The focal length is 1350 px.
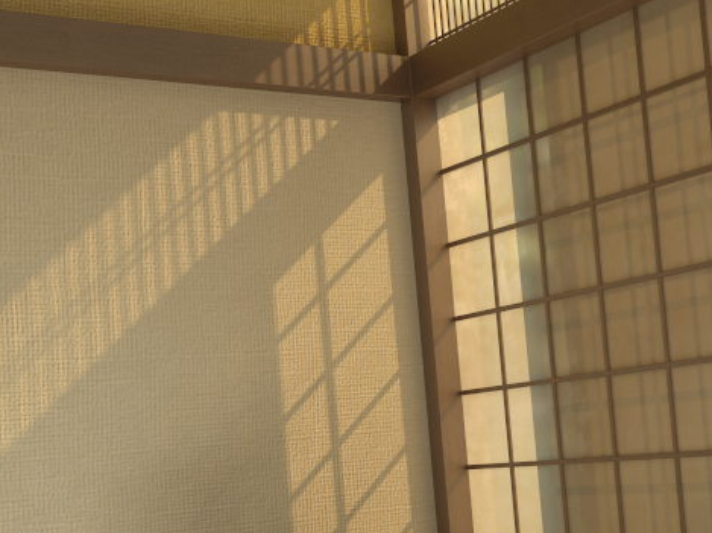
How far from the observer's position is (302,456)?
4.26 meters

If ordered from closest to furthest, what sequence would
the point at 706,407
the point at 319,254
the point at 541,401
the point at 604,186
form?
the point at 706,407
the point at 604,186
the point at 541,401
the point at 319,254

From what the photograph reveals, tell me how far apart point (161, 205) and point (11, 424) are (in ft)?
2.59

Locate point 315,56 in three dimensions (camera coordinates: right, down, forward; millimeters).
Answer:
(-124, -665, 4426)

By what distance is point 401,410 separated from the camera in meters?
4.46

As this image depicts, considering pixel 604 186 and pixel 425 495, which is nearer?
pixel 604 186

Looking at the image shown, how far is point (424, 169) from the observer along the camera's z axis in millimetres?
4565

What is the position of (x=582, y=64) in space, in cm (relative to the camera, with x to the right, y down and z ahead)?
(66, -59, 396)

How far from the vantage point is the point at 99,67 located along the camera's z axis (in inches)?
160

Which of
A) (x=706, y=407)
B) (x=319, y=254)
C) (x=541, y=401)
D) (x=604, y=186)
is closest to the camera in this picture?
(x=706, y=407)

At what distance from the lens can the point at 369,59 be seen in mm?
4532

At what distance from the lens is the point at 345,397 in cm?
437

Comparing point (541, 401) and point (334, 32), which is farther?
point (334, 32)

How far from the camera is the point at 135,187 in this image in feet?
13.5

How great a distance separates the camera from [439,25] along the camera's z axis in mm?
4612

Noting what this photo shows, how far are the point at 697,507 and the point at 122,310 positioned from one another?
1754mm

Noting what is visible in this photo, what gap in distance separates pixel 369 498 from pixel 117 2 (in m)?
1.70

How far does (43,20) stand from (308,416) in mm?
1395

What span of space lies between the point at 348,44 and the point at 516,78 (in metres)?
0.64

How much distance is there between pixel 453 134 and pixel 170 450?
4.61ft

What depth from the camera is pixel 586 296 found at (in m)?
3.94

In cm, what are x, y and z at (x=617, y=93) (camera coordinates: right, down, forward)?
(74, -49, 383)

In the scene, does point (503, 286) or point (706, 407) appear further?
point (503, 286)
